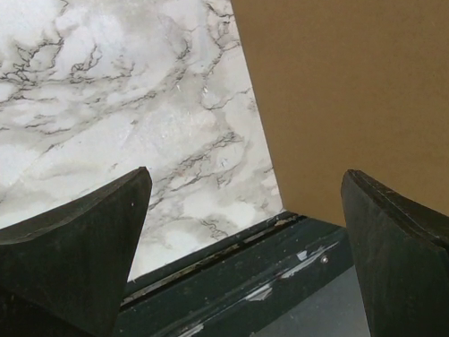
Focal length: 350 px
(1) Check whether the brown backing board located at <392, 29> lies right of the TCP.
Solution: yes
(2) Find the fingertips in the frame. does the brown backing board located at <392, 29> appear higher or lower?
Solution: higher
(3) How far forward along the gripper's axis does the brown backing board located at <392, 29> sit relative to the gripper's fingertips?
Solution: 4.9 in
